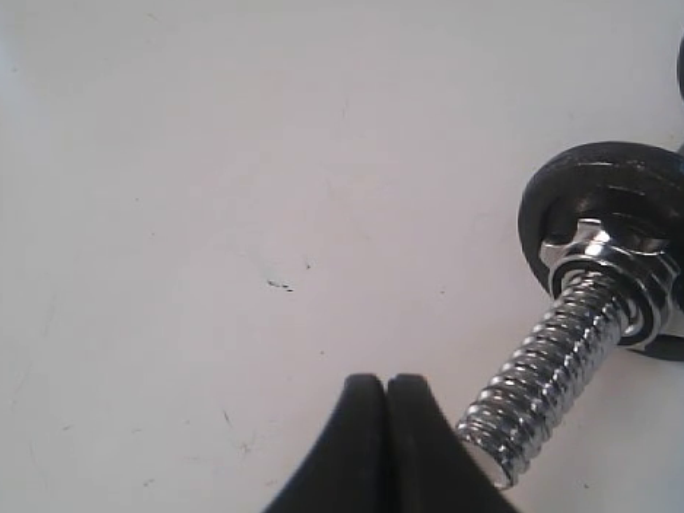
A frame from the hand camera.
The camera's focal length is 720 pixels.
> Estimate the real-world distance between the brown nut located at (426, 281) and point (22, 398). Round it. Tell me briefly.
I can't find the brown nut in this picture.
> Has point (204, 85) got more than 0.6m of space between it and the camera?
no
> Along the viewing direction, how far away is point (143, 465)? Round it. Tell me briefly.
Point (143, 465) is at a depth of 0.26m.
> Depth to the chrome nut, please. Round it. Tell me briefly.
In this image, the depth of the chrome nut is roughly 0.23m.
